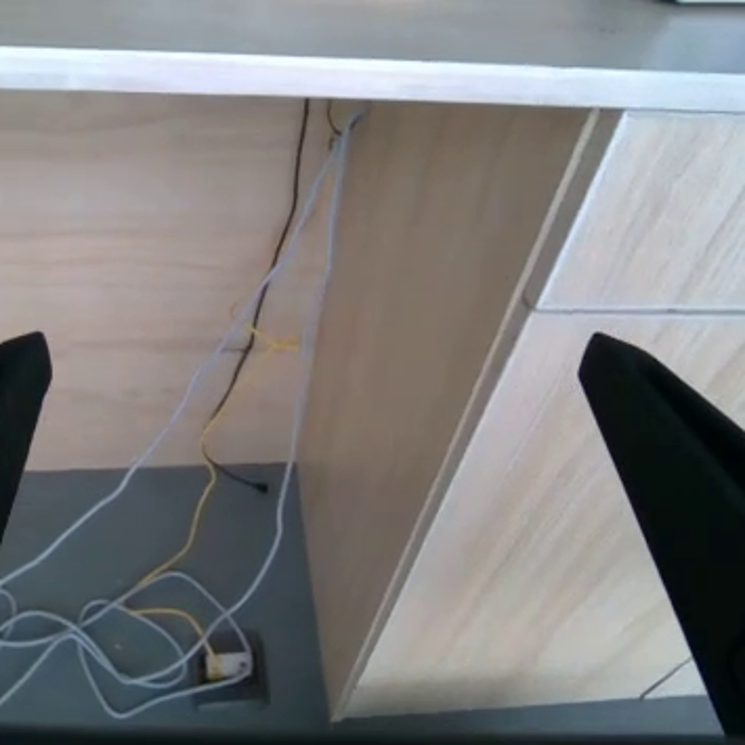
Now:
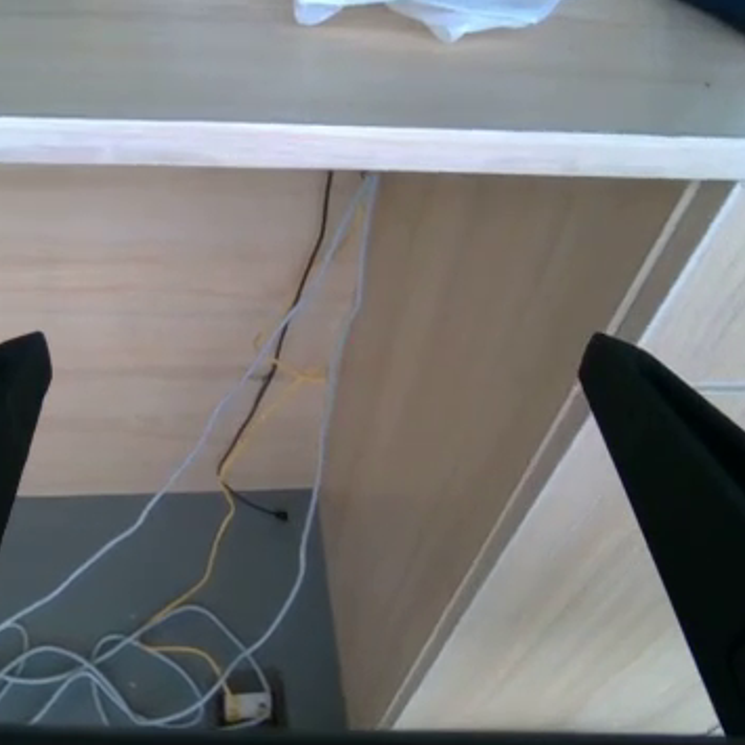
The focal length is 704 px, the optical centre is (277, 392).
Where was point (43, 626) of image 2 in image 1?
[29, 592]
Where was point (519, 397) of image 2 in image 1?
[462, 333]
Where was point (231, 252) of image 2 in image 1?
[207, 225]
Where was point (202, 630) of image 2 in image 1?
[184, 594]
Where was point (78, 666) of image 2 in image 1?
[65, 629]
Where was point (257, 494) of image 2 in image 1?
[239, 467]
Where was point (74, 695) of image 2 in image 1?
[61, 656]
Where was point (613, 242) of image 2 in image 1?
[533, 177]
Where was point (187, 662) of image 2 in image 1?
[170, 623]
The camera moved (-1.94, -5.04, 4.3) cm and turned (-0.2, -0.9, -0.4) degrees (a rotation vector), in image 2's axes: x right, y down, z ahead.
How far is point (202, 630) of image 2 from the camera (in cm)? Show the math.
Match in image 1: (184, 594)
Lens distortion: small
With the camera's turn undone = (184, 594) rotated by (0.2, 0.9, 0.4) degrees = (194, 590)
Disparity in y = 590 - 630 = -40 px
Pixels from centre = 590 - 392 = 198 px
Depth = (focal length × move down - pixels from centre × move ahead) / disparity = (704 × (-5.04) - 198 × 4.3) / (-40) = (-3548.16 - 851.4) / (-40) = -4399.56 / (-40) = 110.0 cm
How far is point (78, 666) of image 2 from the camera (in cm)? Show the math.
Match in image 1: (65, 629)
Lens distortion: small
With the camera's turn undone = (65, 629) rotated by (0.2, 0.9, 0.4) degrees = (76, 624)
Disparity in y = 624 - 666 = -42 px
Pixels from centre = 624 - 392 = 232 px
Depth = (focal length × move down - pixels from centre × move ahead) / disparity = (704 × (-5.04) - 232 × 4.3) / (-42) = (-3548.16 - 997.6) / (-42) = -4545.76 / (-42) = 108.2 cm
